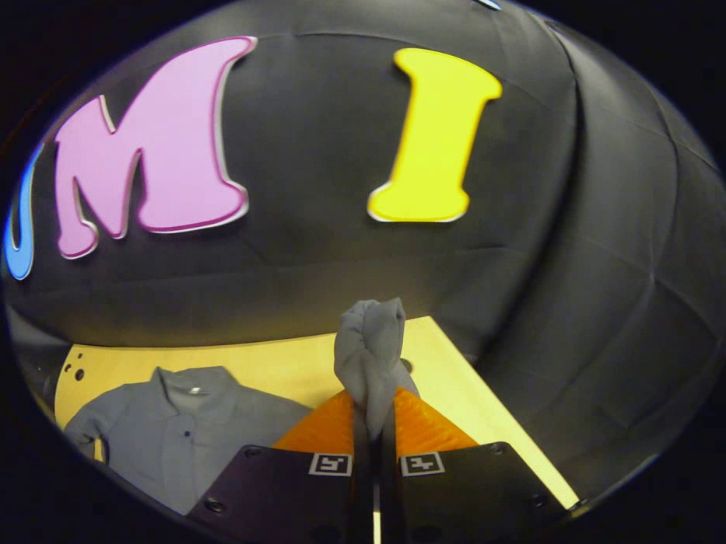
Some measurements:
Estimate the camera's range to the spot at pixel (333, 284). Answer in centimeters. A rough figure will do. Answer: about 37 centimeters
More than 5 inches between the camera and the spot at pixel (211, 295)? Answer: yes
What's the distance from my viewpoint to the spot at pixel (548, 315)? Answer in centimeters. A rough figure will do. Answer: about 45 centimeters
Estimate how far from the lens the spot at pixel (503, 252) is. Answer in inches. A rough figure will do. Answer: about 17 inches
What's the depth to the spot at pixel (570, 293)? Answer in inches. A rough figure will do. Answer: about 16 inches
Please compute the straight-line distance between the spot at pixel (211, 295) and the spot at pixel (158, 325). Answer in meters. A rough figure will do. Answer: about 0.16 meters
